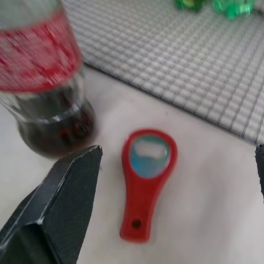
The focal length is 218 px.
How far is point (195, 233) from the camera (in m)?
0.146
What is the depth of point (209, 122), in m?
0.209
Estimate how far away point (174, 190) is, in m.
0.163
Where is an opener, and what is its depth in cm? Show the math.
Location: (143, 182)
Edges: (147, 240), (150, 128)
Apparent span = sqrt((150 - 147)**2 + (240 - 128)**2) = 112 px
Physical span ~ 8.8 cm
Distance = focal length * physical span / apparent span = 218 * 8.8 / 112 = 17.1 cm
